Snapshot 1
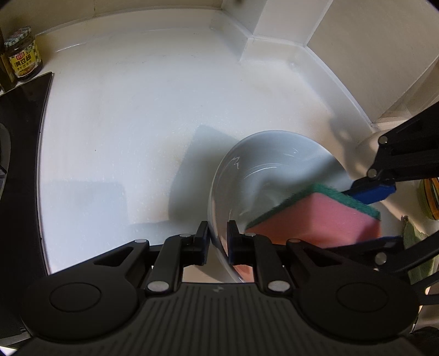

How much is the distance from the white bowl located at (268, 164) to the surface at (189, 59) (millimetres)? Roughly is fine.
243
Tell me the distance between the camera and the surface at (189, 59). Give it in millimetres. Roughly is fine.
304
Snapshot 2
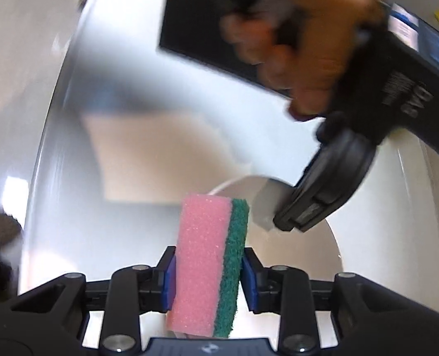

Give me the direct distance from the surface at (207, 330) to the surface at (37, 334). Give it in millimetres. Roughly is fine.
77
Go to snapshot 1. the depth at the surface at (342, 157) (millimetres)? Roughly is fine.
306
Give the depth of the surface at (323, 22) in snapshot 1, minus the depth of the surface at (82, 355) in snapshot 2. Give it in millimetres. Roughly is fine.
244
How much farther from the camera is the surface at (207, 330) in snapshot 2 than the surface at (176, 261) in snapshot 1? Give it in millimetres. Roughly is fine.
36
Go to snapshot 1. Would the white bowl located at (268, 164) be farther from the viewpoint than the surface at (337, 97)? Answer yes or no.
no
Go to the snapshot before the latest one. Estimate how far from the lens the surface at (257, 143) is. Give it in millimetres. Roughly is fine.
181
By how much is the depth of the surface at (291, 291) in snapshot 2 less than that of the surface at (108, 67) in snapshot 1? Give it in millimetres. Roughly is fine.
171
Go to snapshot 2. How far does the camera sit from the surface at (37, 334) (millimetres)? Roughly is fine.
51
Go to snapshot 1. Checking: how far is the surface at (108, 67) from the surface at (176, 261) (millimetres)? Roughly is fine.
329
